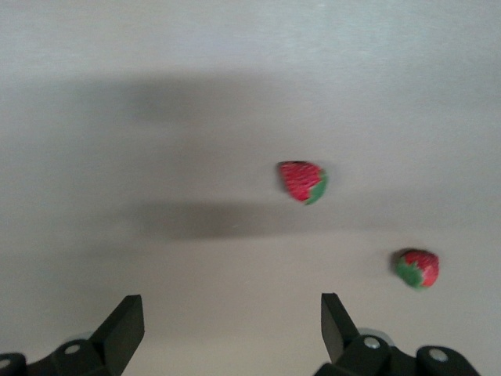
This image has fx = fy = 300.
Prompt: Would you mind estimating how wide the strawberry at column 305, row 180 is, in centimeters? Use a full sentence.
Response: The width of the strawberry at column 305, row 180 is 3.3 cm.

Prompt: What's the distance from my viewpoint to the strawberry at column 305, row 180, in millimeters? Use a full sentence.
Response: From the viewpoint of this photo, the strawberry at column 305, row 180 is 232 mm away.

